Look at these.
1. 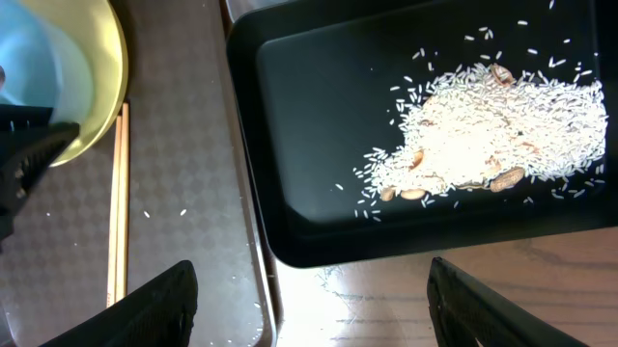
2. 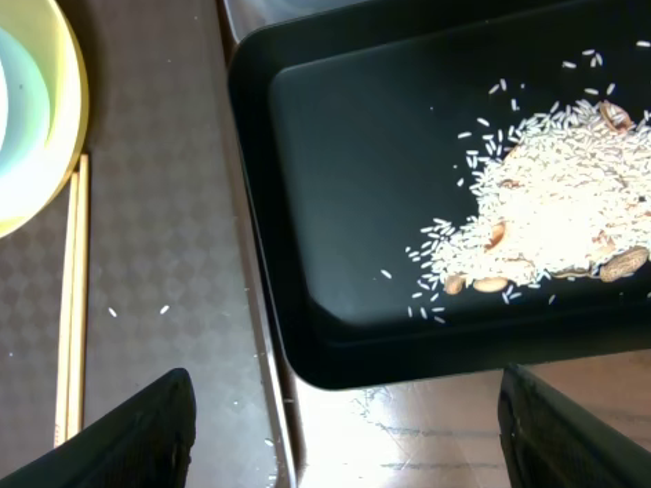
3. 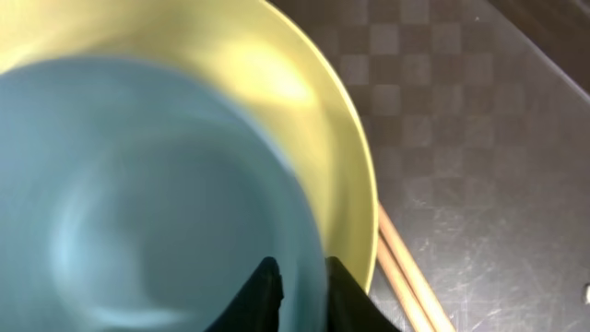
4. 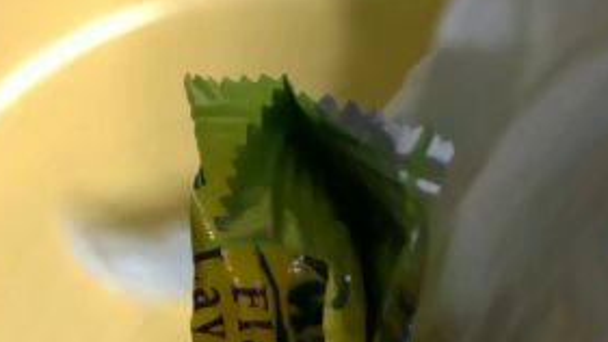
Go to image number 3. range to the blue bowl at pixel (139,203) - 0.123 m.
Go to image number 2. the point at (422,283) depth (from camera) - 0.259 m.
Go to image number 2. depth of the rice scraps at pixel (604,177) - 0.235 m.
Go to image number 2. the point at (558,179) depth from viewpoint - 0.239 m.
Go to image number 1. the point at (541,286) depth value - 0.258 m.
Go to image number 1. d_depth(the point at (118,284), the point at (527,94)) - 0.066 m.
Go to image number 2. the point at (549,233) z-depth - 0.244 m.
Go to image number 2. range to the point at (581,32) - 0.228 m.
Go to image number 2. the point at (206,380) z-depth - 0.287 m.
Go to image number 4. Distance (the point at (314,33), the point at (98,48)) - 0.040 m.
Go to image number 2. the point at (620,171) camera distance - 0.234 m.
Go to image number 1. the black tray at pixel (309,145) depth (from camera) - 0.258 m.
